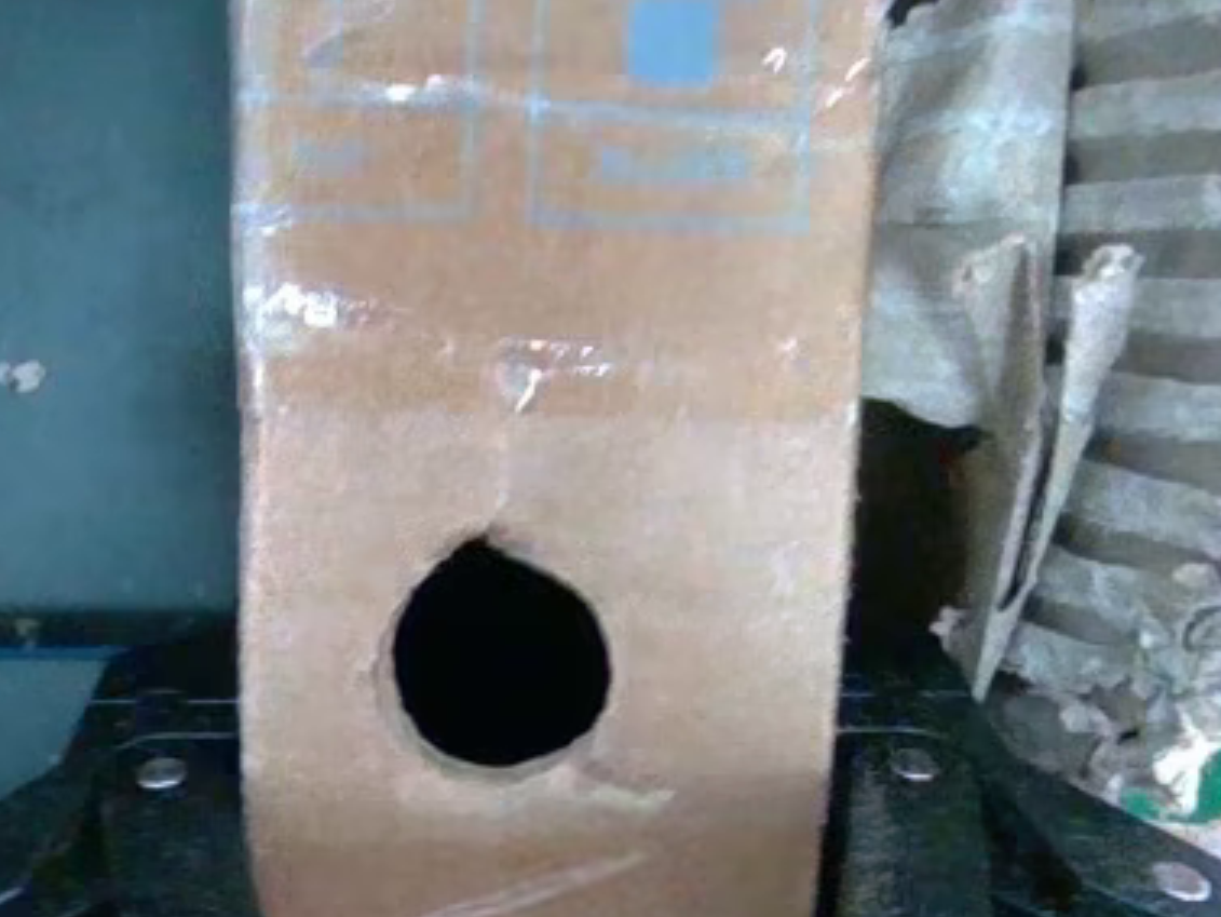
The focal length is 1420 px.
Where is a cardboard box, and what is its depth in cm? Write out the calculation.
Pixel: (536, 351)
Opposite edges: (244, 494), (853, 494)
Apparent size = 853 - 244 = 609 px
Real size ≈ 4.7 cm
Distance from the camera = focal length · real size / apparent size = 1420 · 4.7 / 609 = 11.0 cm
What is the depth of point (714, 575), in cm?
11.1
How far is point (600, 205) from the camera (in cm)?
10.4
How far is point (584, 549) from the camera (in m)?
0.110
